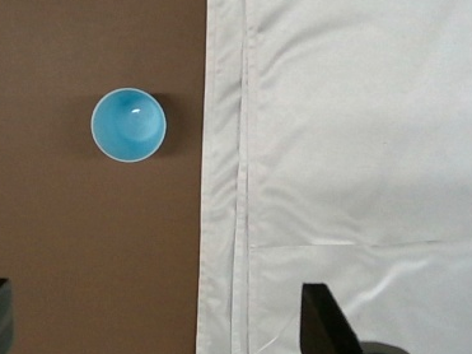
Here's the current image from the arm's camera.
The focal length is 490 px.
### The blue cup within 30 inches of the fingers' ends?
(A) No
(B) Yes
B

